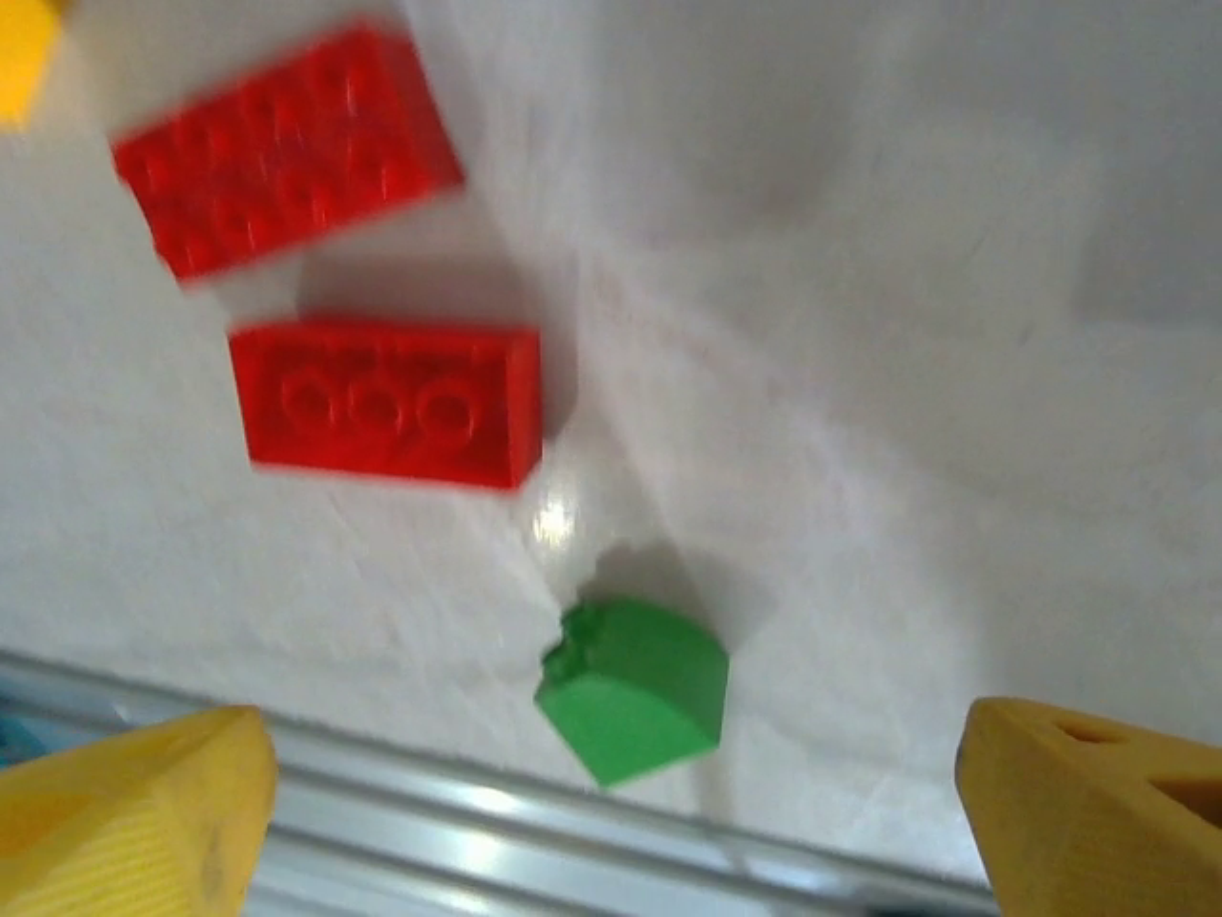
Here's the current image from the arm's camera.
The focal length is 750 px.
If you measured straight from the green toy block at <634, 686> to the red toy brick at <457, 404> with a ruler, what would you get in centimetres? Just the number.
7.1
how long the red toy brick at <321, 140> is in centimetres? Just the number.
6.4
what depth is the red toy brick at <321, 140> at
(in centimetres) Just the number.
13.9
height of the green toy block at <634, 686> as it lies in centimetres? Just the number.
3.1
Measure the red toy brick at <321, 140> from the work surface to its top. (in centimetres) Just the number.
2.3
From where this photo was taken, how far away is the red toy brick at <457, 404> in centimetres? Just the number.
15.7
